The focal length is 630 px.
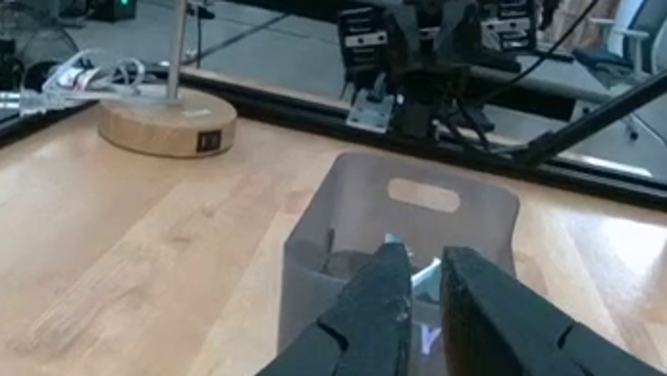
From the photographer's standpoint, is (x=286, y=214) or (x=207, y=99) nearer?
(x=286, y=214)

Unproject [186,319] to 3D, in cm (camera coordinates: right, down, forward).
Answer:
(-9.0, 8.0, 39.1)

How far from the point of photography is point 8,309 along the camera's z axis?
0.370 metres

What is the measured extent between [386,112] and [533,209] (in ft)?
0.785

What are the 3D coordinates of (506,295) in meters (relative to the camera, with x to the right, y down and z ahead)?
(0.023, 0.014, 0.083)

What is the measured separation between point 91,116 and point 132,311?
0.350 metres

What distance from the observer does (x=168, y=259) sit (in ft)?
1.478

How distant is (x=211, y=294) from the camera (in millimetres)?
422

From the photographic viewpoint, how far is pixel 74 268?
16.53 inches

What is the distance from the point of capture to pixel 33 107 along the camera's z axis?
1.976 feet

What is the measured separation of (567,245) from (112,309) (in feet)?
1.372

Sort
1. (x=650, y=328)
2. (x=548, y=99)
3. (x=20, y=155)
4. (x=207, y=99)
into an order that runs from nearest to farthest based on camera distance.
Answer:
1. (x=650, y=328)
2. (x=20, y=155)
3. (x=207, y=99)
4. (x=548, y=99)

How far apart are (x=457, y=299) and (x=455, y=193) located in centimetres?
39.7

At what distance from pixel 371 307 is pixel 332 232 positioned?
0.414 meters

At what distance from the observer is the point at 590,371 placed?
0.207ft

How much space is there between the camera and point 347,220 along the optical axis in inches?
19.43

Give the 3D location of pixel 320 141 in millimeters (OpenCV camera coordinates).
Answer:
(-14, -56, 748)

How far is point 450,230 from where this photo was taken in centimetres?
48.5

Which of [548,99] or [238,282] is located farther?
[548,99]

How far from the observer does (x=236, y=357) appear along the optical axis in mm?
367

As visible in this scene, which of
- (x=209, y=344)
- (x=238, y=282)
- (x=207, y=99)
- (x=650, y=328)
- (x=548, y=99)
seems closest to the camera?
(x=209, y=344)

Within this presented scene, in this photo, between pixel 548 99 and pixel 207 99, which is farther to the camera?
pixel 548 99

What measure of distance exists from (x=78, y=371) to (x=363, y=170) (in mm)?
239
